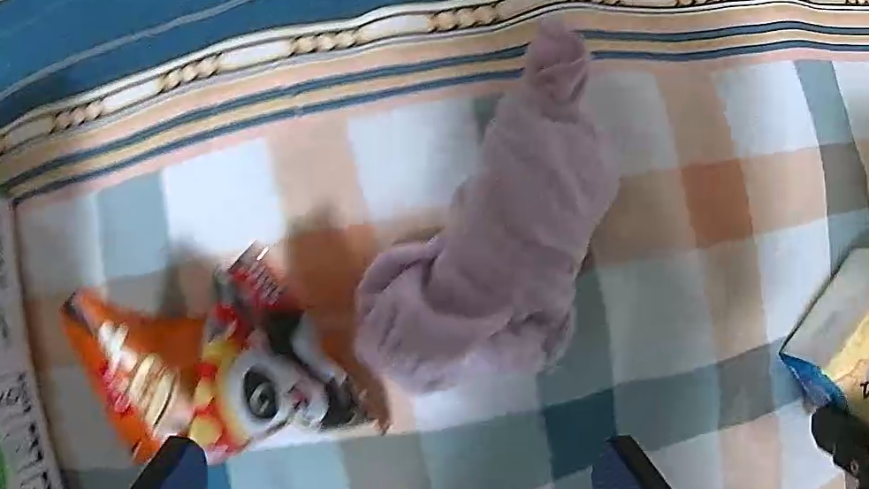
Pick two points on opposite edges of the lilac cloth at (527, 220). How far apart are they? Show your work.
Physical size ≈ 9.6 cm
Endpoints: (407, 391), (595, 125)
Size in the image = sqrt((595 - 407)^2 + (391 - 125)^2) = 326 px
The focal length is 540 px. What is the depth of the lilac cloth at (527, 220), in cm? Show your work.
Depth = focal length * physical size / size in the image = 540 * 9.6 / 326 = 15.9 cm
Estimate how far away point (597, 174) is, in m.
0.146
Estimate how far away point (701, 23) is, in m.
0.164
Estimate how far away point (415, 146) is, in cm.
17.3
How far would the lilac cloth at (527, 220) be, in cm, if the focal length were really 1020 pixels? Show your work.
Depth = focal length * physical size / size in the image = 1020 * 9.6 / 326 = 30.0 cm
